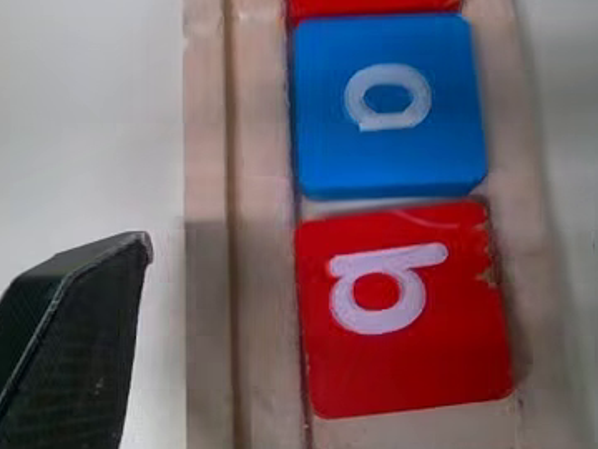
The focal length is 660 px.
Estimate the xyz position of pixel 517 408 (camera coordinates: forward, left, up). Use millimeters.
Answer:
(104, -35, -29)

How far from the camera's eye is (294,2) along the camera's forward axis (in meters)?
0.120

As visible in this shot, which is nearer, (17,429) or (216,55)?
(17,429)

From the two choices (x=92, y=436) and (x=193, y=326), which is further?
(x=193, y=326)

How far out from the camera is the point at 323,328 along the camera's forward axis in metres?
0.105

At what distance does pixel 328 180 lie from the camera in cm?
11.0

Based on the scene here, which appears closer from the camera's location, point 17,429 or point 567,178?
point 17,429

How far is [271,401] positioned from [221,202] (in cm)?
3.5

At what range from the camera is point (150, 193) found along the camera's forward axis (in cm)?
12.2

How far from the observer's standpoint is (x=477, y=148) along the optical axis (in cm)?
11.0

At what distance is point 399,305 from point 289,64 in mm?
49

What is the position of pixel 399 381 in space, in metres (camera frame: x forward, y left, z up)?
(0.102, -0.016, -0.024)

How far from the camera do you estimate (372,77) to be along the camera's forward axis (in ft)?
0.373

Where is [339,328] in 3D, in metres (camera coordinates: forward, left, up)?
(0.105, -0.007, -0.016)

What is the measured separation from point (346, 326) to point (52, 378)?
0.049 metres

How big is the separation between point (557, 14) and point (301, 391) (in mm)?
85

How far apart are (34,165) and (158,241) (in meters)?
0.030

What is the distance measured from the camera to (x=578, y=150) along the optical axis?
116mm

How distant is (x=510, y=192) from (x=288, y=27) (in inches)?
1.99

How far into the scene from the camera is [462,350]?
4.02 inches

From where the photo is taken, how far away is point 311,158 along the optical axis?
0.111m
